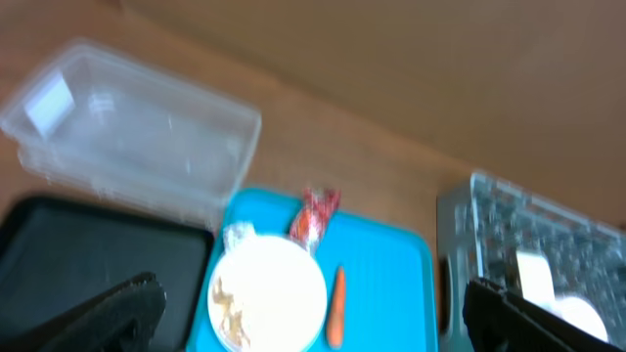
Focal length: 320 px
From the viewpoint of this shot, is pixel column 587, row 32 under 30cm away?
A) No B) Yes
A) No
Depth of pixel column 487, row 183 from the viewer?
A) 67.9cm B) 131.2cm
A) 67.9cm
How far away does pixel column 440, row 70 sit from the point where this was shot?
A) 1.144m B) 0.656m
B) 0.656m
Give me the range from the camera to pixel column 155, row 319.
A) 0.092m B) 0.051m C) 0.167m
A) 0.092m
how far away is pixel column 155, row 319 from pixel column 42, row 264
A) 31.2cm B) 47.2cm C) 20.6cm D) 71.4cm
B) 47.2cm
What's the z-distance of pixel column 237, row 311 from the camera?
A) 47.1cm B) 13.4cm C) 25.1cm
A) 47.1cm
